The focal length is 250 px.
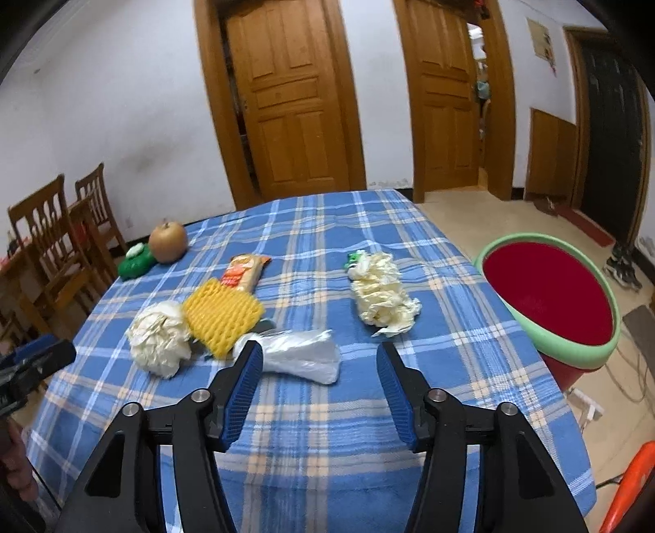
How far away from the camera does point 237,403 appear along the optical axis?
7.8cm

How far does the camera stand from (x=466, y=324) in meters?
0.18

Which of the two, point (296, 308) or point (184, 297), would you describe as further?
point (184, 297)

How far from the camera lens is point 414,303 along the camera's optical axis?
0.670 ft

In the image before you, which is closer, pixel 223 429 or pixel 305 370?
pixel 223 429

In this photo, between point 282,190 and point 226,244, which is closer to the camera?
point 226,244

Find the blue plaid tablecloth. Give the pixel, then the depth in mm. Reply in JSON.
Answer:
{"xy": [328, 431], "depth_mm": 136}

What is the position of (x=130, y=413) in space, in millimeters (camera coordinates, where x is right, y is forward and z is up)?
(-62, 56, -44)

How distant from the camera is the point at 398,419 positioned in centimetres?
7.7

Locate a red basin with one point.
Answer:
(549, 295)

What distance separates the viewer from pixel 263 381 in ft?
0.57

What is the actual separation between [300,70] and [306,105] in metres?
0.30

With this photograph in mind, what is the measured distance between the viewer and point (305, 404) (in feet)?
0.51

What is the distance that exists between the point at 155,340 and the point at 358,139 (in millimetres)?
1693

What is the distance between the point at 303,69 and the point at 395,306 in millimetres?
1953

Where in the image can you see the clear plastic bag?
(299, 355)

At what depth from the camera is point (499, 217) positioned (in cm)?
146.3

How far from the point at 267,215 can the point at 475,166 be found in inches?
92.27

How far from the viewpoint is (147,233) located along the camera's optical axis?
184.3 cm

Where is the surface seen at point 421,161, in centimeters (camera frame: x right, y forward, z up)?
(71.4, 158.4, 85.2)
